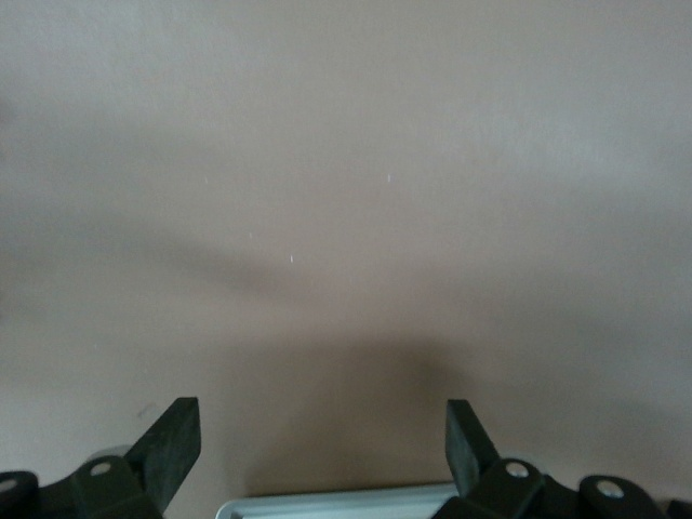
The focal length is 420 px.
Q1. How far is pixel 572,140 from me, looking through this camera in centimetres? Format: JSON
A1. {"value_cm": 30.6}

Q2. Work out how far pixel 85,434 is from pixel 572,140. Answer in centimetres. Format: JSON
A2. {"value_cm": 45.9}

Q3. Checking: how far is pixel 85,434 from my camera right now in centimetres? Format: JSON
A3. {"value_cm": 35.5}

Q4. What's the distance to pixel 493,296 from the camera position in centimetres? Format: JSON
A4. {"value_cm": 33.5}

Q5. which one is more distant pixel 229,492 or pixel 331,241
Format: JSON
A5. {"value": "pixel 229,492"}

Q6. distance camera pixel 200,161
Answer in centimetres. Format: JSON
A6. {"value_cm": 30.3}

